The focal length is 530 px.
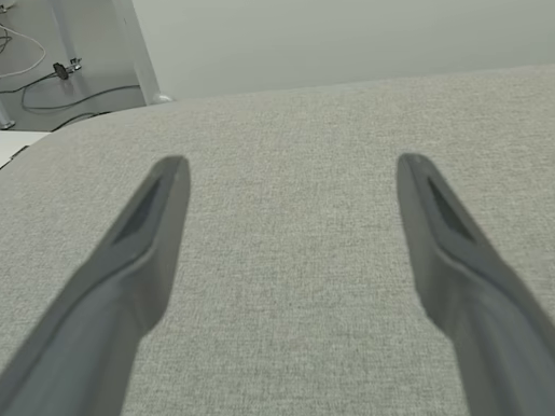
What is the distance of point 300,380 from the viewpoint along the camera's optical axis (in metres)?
0.238

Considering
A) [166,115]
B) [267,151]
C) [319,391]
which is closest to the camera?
[319,391]

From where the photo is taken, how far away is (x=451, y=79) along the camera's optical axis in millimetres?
428

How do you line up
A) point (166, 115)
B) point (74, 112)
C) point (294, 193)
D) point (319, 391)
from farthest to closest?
1. point (74, 112)
2. point (166, 115)
3. point (294, 193)
4. point (319, 391)

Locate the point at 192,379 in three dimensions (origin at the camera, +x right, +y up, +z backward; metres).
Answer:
(-0.038, -0.076, -0.248)

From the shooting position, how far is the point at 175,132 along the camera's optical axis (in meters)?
0.434

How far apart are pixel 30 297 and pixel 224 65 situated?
1.592 ft

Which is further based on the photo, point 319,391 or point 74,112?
point 74,112

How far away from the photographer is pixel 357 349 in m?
0.243

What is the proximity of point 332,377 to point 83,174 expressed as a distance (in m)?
0.266

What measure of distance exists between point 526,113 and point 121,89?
1286 mm

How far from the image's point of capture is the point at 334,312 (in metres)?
0.259

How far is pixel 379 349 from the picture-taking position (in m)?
0.241

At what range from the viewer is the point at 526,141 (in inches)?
12.94

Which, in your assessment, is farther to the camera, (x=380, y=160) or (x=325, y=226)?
(x=380, y=160)

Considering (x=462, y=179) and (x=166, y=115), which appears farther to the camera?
(x=166, y=115)

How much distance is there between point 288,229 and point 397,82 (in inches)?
7.98

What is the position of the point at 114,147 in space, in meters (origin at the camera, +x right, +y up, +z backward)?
(-0.136, 0.052, -0.435)

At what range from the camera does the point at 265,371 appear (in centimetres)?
24.4

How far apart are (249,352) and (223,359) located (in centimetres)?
1.2

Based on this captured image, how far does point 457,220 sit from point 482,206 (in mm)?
221

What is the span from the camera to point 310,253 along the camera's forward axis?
290mm

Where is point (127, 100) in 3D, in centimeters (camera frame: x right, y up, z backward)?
(-40.3, 29.1, -138.9)
